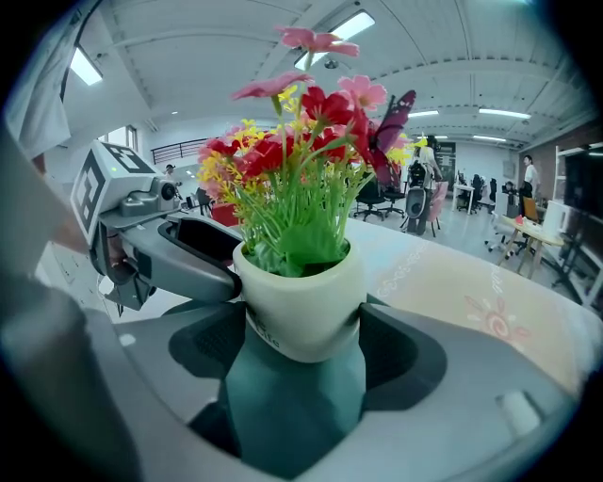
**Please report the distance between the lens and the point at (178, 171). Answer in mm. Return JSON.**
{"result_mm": 5761}

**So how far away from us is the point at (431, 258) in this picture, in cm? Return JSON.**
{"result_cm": 20.6}

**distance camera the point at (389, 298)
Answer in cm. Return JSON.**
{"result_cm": 14.9}

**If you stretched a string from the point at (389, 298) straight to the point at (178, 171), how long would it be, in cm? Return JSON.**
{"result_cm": 945.1}

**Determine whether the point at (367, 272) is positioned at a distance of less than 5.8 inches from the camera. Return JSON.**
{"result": false}

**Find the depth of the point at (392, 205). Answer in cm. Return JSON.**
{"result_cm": 298.0}

